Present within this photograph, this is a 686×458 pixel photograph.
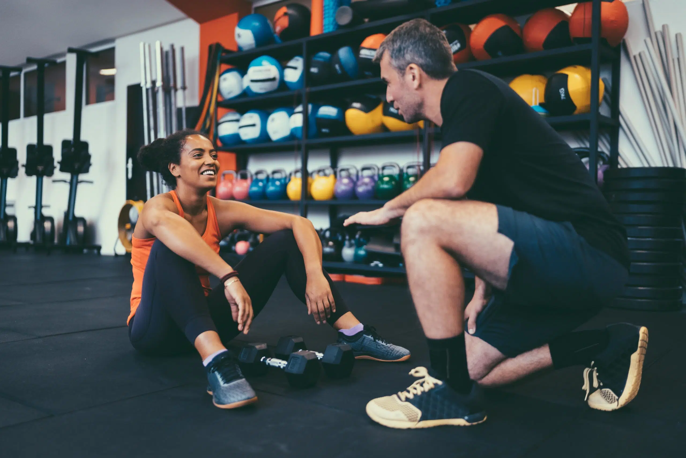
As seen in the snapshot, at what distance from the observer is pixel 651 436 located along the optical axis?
4.11 feet

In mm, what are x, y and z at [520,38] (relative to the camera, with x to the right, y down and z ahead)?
(1130, -1213, 3531)

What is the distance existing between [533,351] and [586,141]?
2.69m

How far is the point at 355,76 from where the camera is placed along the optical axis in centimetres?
424

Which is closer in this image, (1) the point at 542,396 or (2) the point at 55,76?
(1) the point at 542,396

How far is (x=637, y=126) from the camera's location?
3.62 meters

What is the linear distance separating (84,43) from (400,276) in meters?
5.47

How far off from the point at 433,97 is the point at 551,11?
8.33 ft

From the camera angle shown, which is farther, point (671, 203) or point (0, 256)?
point (0, 256)

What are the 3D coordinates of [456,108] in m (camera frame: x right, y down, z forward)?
(0.26, -0.27, 1.25)

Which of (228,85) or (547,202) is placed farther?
(228,85)

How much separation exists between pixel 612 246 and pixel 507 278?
11.1 inches

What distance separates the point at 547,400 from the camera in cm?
152

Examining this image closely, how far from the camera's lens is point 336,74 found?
433 centimetres

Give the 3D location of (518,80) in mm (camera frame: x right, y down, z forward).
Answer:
(1127, -954, 3559)

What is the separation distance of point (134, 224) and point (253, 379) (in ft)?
16.1

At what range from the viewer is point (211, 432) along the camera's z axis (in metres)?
1.25

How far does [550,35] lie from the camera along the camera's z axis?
3383mm

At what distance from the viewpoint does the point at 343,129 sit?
4.39 metres

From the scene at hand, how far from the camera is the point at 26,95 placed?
8.34 metres

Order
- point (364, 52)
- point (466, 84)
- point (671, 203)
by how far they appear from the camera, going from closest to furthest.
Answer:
1. point (466, 84)
2. point (671, 203)
3. point (364, 52)

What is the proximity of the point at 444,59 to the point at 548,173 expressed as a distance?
1.24ft

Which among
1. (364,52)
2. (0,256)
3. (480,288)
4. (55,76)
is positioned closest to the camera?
(480,288)
